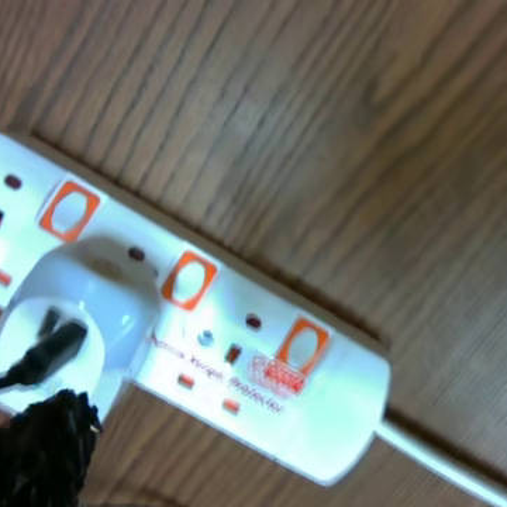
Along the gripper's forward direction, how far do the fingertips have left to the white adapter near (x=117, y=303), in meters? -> It's 0.061 meters.
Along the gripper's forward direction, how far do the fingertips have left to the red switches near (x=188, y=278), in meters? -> It's 0.093 meters.
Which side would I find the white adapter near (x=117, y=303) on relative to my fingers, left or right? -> It's left for the white adapter near (x=117, y=303).
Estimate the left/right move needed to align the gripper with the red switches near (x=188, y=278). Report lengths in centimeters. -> It comes to 5.5 centimeters to the left.
